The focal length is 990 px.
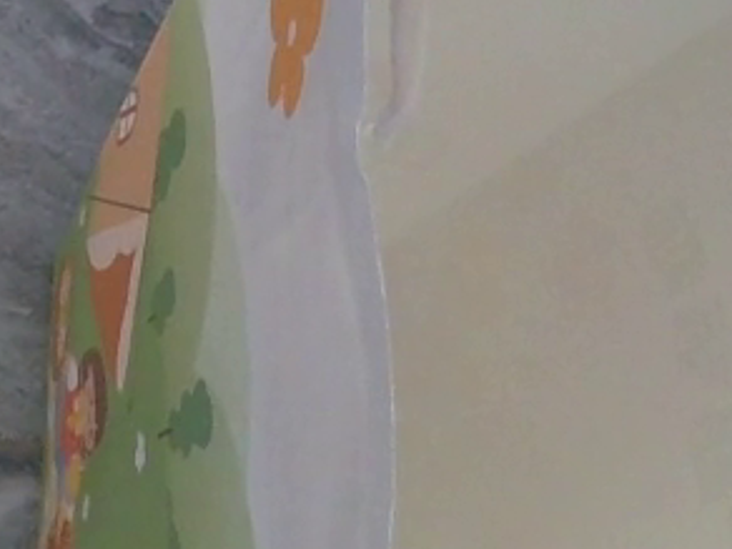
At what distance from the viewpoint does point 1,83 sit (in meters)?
0.368

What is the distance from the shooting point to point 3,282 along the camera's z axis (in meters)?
0.349

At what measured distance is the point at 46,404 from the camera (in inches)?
13.45

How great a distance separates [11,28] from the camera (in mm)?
376
